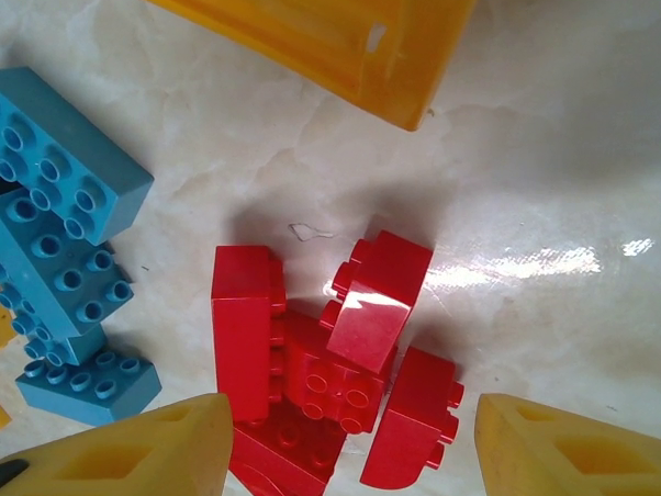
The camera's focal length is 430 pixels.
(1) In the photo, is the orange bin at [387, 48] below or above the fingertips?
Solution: Above
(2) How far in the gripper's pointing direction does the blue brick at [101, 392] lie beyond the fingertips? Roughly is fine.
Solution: 0.09 m
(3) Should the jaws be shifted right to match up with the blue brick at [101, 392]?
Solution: No
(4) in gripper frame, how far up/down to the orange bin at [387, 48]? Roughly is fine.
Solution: Up 0.07 m
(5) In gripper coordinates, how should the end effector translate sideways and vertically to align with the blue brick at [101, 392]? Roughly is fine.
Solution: Left 0.12 m, down 0.08 m
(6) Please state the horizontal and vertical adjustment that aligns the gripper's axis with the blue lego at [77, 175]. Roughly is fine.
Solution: Left 0.10 m, up 0.03 m
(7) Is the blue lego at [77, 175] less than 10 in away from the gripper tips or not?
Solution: Yes
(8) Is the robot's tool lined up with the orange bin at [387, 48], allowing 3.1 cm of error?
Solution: No
